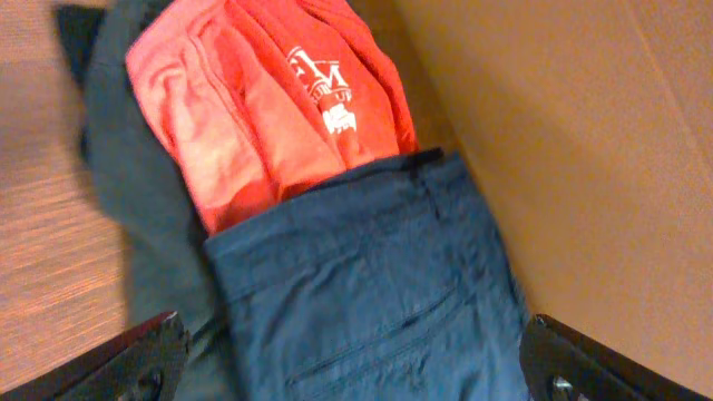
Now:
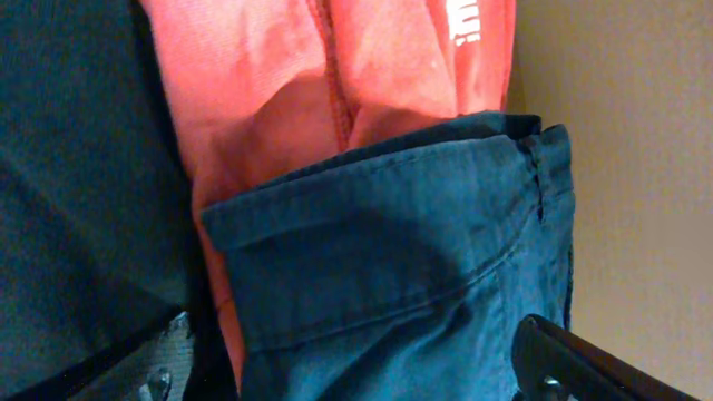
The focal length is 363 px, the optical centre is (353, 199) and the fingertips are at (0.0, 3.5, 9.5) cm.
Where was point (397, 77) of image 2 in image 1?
[299, 161]
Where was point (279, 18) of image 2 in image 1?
[235, 152]
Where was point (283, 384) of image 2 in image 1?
[250, 314]
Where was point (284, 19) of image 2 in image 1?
[238, 152]
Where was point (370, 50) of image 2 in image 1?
[281, 153]
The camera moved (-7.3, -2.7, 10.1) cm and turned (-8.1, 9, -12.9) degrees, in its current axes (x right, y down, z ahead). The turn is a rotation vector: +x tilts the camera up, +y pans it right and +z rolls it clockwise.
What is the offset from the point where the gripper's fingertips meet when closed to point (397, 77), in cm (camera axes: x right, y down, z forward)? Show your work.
Match in image 1: (299, 161)
Lens distortion: small
Without the rotation = (299, 161) rotated by (8.1, -9, 12.9) degrees = (253, 87)
Shift in x = 253 − 397 = -144 px
Pixels from centre = 253 − 353 = -100 px
Depth = (focal length × move right − pixels from centre × move ahead) / shift = (363 × (-7.3) − (-100) × 10.1) / (-144) = (-2649.9 − (-1010)) / (-144) = -1639.9 / (-144) = 11.4 cm
Right of the camera = (x − centre x) × depth / focal length = (397 − 353) × 11.4 / 363 = 1.4 cm
Down from the camera = (y − centre y) × depth / focal length = (77 − 199) × 11.4 / 363 = -3.8 cm
Offset = (right, down, depth) − fingertips = (1.4, -3.8, 11.4) − (0.0, 3.5, 9.5) = (1.4, -7.3, 1.9) cm
If I closed now, would that point be between the fingertips? no
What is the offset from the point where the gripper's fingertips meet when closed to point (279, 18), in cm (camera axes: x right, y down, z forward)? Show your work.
Match in image 1: (235, 152)
Lens distortion: small
Without the rotation = (235, 152) rotated by (8.1, -9, 12.9) degrees = (184, 59)
Shift in x = 184 − 279 = -95 px
Pixels from centre = 184 − 353 = -169 px
Depth = (focal length × move right − pixels from centre × move ahead) / shift = (363 × (-7.3) − (-169) × 10.1) / (-95) = (-2649.9 − (-1706.9)) / (-95) = -943 / (-95) = 9.9 cm
Right of the camera = (x − centre x) × depth / focal length = (279 − 353) × 9.9 / 363 = -2.0 cm
Down from the camera = (y − centre y) × depth / focal length = (18 − 199) × 9.9 / 363 = -4.9 cm
Offset = (right, down, depth) − fingertips = (-2.0, -4.9, 9.9) − (0.0, 3.5, 9.5) = (-2.0, -8.4, 0.4) cm
If I closed now, would that point be between the fingertips? no
